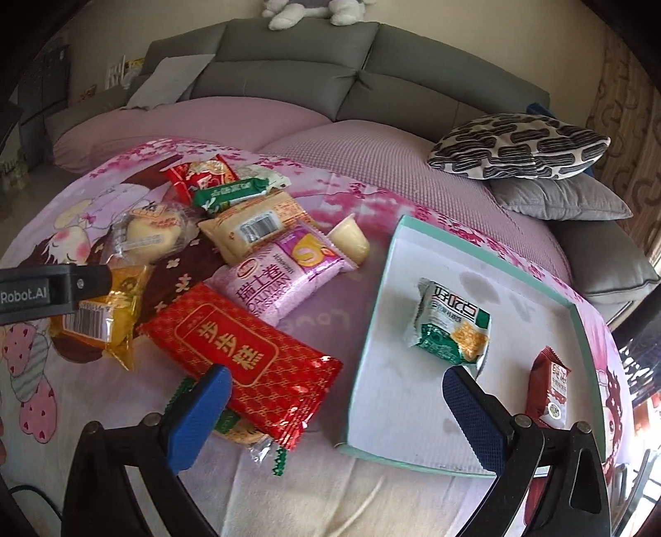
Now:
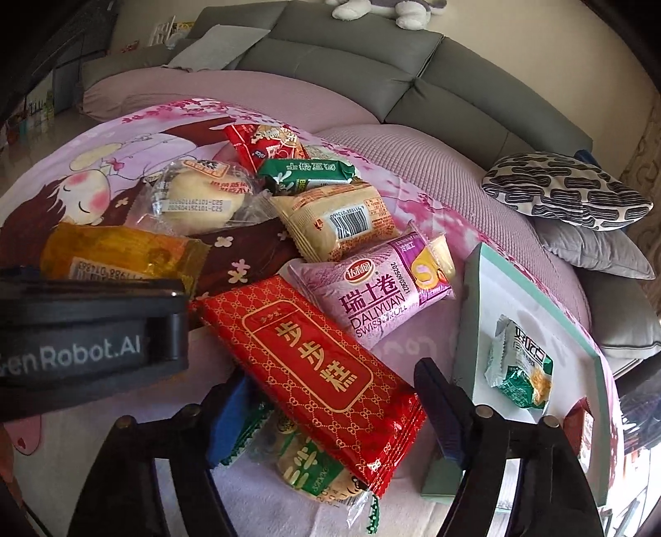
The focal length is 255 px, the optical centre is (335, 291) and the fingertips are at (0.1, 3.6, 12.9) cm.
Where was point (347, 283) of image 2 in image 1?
[239, 280]
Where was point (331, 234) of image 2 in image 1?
[241, 241]
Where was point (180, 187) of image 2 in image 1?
[132, 230]
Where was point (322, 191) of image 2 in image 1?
[235, 208]
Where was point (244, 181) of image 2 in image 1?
[174, 216]
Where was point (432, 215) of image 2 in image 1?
[361, 201]
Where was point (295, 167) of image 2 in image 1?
[218, 193]
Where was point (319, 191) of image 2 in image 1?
[233, 209]
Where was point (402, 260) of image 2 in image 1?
[283, 250]
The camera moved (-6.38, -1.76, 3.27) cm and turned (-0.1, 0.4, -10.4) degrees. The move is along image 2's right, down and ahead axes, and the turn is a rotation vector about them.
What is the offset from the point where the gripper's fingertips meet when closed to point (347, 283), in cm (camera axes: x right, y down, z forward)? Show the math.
In image 1: (239, 280)
Lens distortion: small
With the camera's turn undone = (239, 280) rotated by (0.1, -0.4, 10.4) degrees = (241, 262)
Disparity in x = 241 - 347 = -106 px
Pixels from centre = 241 - 335 = -94 px
Depth = (focal length * move right - pixels from centre * move ahead) / disparity = (255 * (-6.38) - (-94) * 3.27) / (-106) = (-1626.9 - (-307.38)) / (-106) = -1319.52 / (-106) = 12.4 cm
Right of the camera = (x - centre x) * depth / focal length = (347 - 335) * 12.4 / 255 = 0.6 cm
Down from the camera = (y - centre y) * depth / focal length = (283 - 291) * 12.4 / 255 = -0.4 cm
Offset = (right, down, depth) - fingertips = (0.6, -0.4, 12.4) - (0.1, 3.6, 12.9) = (0.5, -4.0, -0.5) cm
Between the fingers? no
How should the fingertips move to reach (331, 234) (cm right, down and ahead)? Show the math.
In image 1: (241, 241)
Lens distortion: small
With the camera's turn undone = (241, 241) rotated by (0.1, -0.4, 10.4) degrees = (250, 224)
Disparity in x = 250 - 331 = -81 px
Pixels from centre = 250 - 335 = -85 px
Depth = (focal length * move right - pixels from centre * move ahead) / disparity = (255 * (-6.38) - (-85) * 3.27) / (-81) = (-1626.9 - (-277.95)) / (-81) = -1348.95 / (-81) = 16.7 cm
Right of the camera = (x - centre x) * depth / focal length = (331 - 335) * 16.7 / 255 = -0.3 cm
Down from the camera = (y - centre y) * depth / focal length = (234 - 291) * 16.7 / 255 = -3.7 cm
Offset = (right, down, depth) - fingertips = (-0.3, -3.7, 16.7) - (0.1, 3.6, 12.9) = (-0.4, -7.3, 3.8) cm
Between the fingers? no
